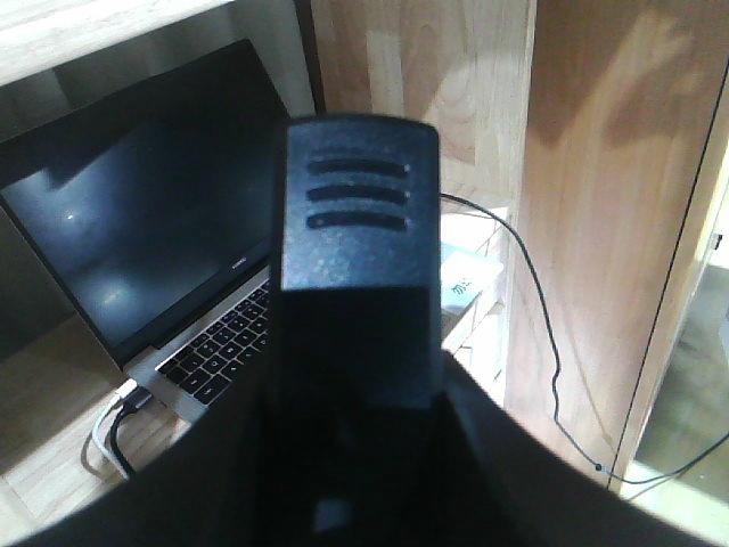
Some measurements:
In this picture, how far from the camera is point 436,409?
3.8 in.
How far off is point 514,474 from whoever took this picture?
2.9 in, roughly.
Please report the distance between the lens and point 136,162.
21.9 in or so.
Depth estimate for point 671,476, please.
It's 48.8 in away.
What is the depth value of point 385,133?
Roughly 3.9 in from the viewpoint.
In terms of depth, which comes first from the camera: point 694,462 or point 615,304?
Point 615,304 sits closer.
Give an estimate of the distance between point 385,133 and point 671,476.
My estimate is 56.5 in.
